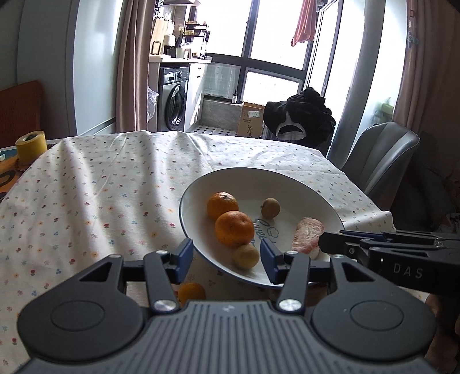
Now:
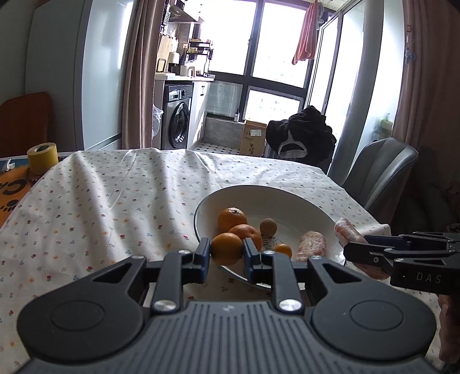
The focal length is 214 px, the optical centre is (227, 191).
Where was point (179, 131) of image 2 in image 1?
[175, 113]
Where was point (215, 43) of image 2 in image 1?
[212, 25]
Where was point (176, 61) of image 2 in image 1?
[172, 43]
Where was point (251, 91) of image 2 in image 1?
[248, 73]
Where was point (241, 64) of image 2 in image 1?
[238, 46]
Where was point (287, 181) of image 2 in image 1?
[284, 163]
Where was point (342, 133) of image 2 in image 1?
[342, 116]
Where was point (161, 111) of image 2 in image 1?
[156, 94]
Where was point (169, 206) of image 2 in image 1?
[156, 192]
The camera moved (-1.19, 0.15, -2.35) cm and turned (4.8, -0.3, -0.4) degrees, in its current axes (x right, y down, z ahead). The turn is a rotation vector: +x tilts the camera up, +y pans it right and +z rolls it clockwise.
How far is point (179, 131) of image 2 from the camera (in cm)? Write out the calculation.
In image 1: (175, 113)
Lens distortion: too large to triangulate
Depth by eye ~ 196.4 cm
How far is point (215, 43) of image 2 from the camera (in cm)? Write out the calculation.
In image 1: (212, 25)
Lens distortion: too large to triangulate
Depth by eye ~ 241.6 cm
